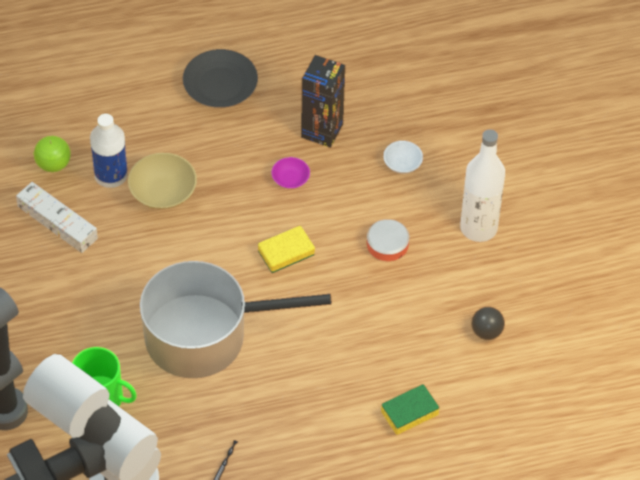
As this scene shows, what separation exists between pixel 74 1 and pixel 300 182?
0.69 metres

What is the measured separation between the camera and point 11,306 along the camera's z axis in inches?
157.23

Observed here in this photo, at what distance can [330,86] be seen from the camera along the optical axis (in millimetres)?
4538

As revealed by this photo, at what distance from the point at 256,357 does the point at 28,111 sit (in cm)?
77.6

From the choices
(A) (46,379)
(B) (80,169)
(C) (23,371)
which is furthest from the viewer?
(B) (80,169)

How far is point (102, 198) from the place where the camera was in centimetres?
461.5

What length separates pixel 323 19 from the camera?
4.90 metres

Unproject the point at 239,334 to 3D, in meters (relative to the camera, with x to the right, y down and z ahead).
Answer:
(-0.155, 0.182, 4.349)

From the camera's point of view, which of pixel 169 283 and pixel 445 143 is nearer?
pixel 169 283

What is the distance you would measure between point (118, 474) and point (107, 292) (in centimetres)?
71.9

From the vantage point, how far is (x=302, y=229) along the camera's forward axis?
4544 millimetres

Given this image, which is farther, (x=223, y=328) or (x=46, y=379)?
(x=223, y=328)

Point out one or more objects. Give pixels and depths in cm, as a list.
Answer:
- can (387, 240): 452.2 cm
- bottle (108, 153): 453.7 cm

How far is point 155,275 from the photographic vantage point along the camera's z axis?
436.9 cm

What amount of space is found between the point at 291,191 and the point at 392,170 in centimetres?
21.2

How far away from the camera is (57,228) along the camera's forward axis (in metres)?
4.54

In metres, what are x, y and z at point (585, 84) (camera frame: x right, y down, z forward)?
(0.564, -0.330, 4.805)

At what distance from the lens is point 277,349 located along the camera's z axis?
441.2 centimetres
